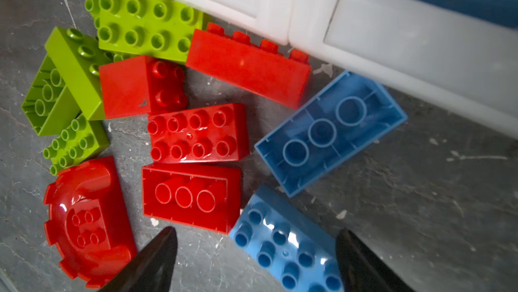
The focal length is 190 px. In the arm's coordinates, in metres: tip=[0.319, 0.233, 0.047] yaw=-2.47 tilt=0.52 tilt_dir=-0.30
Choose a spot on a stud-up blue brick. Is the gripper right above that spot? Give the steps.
Stud-up blue brick: at (286, 249)
Going straight down, the gripper lands at: (265, 220)
Gap right in the picture ~ 0.012 m
Gap up in the picture ~ -0.014 m
Picture right, in the arm's axes = (cos(yaw), sin(yaw)) = (cos(-2.47), sin(-2.47)) = (-0.783, -0.622)
Picture up, in the arm's axes = (-sin(yaw), cos(yaw)) = (0.622, -0.783)
Move = gap right * picture right + gap up * picture up = 0.012 * (-0.783, -0.622) + (-0.014) * (0.622, -0.783) = (-0.018, 0.003) m
Target = tip + move = (0.319, 0.233) + (-0.018, 0.003) = (0.301, 0.236) m
Length of the move = sqrt((-0.018)**2 + 0.003**2) = 0.018 m
Lined up (within 0.02 m)? 0.018 < 0.02, so yes
